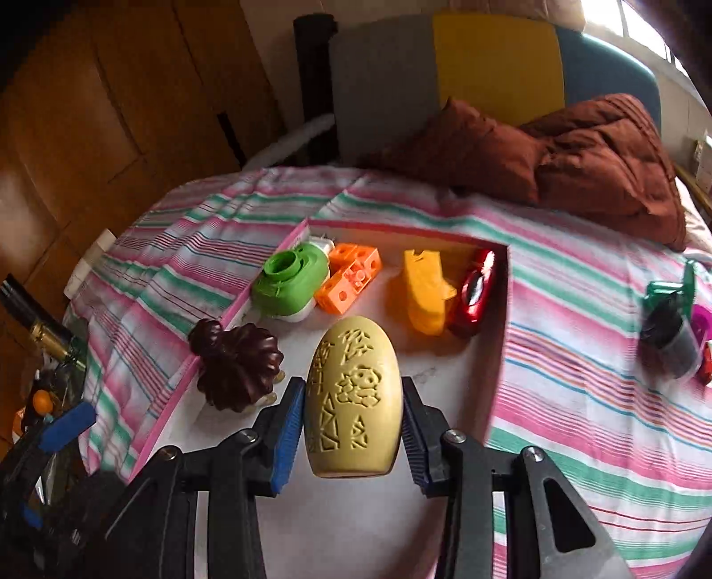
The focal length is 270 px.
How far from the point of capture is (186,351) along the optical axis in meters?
0.23

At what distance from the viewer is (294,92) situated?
1015 mm

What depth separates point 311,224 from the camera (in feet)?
0.83

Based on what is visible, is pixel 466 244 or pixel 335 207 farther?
pixel 335 207

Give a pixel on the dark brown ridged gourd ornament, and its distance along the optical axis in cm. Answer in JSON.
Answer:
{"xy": [238, 366], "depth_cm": 15.5}

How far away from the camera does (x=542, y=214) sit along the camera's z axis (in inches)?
9.43

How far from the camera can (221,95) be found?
0.81 metres

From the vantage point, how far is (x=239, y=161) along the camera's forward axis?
40.68 inches

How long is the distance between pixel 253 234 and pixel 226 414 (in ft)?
0.76

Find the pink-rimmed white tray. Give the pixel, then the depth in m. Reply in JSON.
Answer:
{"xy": [501, 312], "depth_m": 0.156}

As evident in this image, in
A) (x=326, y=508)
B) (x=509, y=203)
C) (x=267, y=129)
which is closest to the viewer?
(x=326, y=508)

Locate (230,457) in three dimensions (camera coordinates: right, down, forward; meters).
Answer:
(-0.035, 0.042, 0.066)

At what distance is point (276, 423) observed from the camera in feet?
0.28

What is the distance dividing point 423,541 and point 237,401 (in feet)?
0.44

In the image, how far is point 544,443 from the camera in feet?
0.40

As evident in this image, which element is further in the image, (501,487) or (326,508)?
(326,508)

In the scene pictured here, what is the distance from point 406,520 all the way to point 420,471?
78mm

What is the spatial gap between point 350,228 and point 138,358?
0.28 m

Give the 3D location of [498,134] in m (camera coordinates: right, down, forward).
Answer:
(0.162, -0.192, 0.220)

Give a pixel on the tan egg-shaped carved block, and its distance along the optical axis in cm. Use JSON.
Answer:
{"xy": [353, 395], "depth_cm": 9.6}
